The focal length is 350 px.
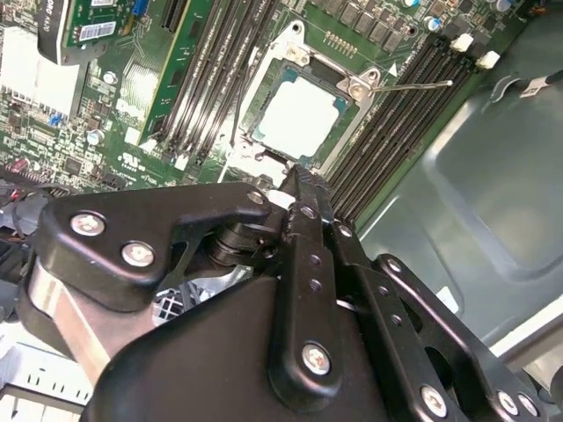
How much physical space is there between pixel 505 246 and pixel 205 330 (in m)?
0.151

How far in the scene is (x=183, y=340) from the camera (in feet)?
0.197

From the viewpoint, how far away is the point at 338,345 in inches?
2.67

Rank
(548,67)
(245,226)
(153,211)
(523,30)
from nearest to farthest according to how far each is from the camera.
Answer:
(153,211) < (245,226) < (548,67) < (523,30)

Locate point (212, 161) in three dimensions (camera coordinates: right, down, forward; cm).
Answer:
(-4.9, -3.5, 25.6)

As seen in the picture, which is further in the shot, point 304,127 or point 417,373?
point 304,127

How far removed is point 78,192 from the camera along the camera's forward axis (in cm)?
27.3

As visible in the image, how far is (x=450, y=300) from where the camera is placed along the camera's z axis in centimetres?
17.3

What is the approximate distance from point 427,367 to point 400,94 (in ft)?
0.629

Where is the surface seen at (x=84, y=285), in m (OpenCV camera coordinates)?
(-0.037, 0.014, 0.065)

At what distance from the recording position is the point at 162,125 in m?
0.230

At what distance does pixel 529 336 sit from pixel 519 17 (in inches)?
7.19

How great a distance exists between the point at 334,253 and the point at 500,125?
0.148m

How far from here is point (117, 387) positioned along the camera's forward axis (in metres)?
0.049

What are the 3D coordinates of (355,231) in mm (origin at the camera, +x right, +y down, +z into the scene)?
(61, 18, 282)

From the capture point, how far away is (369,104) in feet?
0.752

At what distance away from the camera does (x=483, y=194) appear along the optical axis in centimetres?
18.5

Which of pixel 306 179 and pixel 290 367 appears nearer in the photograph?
pixel 290 367

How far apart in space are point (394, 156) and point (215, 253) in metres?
0.182

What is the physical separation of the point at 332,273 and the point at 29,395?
31.6cm

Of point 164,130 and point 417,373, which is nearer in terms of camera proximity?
point 417,373

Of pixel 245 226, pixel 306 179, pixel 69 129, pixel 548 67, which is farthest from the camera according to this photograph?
pixel 69 129

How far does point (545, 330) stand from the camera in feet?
0.412
